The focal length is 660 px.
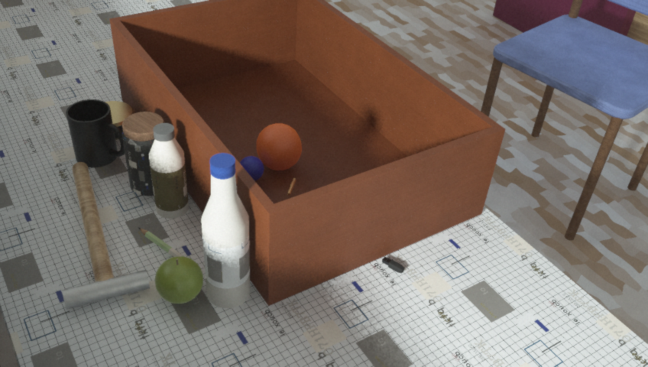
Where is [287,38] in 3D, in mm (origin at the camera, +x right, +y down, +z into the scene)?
(-78, -310, 1411)

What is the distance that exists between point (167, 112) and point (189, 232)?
19.6cm

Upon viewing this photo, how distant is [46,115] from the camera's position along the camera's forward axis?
1.237m

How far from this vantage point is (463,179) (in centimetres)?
99.9

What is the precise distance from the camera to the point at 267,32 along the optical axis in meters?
1.374

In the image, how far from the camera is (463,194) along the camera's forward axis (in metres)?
1.024

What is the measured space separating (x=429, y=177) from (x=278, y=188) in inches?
10.97

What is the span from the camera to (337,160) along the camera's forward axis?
1.177m

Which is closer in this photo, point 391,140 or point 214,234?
point 214,234

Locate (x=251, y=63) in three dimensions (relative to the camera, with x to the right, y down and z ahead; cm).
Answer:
(-15.5, -25.3, 139.6)

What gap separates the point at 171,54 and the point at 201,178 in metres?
0.387

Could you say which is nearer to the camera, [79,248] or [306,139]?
[79,248]

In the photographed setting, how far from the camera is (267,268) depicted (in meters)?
0.870

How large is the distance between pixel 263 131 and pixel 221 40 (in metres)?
0.311

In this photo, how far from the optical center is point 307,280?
0.927m

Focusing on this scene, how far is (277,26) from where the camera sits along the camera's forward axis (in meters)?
1.379

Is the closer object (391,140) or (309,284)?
(309,284)
